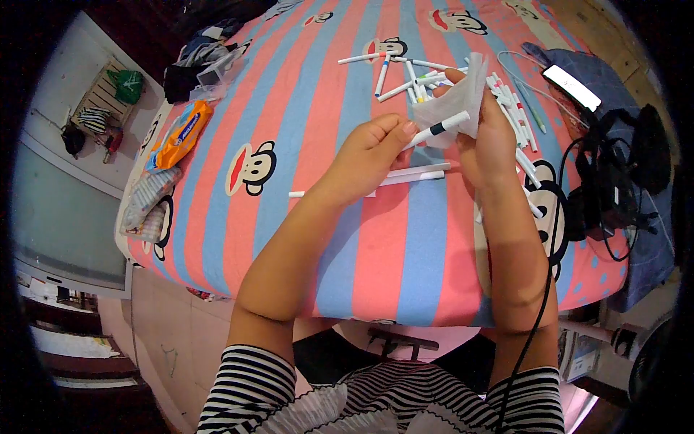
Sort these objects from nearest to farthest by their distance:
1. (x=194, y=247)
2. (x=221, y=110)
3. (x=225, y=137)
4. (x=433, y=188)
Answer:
(x=433, y=188)
(x=194, y=247)
(x=225, y=137)
(x=221, y=110)

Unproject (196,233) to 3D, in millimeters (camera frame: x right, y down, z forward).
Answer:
(-292, 33, 353)

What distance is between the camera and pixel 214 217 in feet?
1.14

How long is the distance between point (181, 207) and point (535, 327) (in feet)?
2.04

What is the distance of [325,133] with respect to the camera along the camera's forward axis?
1.169ft

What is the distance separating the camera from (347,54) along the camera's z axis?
0.41 meters

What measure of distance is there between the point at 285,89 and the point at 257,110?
0.07m

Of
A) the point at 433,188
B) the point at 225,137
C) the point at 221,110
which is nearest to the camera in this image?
the point at 433,188

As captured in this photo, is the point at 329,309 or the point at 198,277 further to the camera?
the point at 198,277

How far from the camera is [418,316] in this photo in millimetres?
275

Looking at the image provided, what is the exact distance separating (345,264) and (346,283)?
0.089 ft

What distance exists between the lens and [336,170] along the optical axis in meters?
0.22

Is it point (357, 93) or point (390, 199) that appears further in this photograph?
point (357, 93)

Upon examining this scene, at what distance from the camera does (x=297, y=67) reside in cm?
43.0

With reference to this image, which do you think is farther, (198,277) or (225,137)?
(225,137)

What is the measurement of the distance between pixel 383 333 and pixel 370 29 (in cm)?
101.6

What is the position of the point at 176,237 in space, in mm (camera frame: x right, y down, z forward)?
(-369, 45, 369)

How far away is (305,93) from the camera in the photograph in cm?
39.6

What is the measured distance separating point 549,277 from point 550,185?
150 mm

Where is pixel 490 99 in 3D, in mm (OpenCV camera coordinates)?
(137, -113, 162)

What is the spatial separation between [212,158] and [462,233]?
475mm

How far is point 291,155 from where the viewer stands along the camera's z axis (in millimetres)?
357

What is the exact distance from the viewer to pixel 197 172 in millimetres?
391
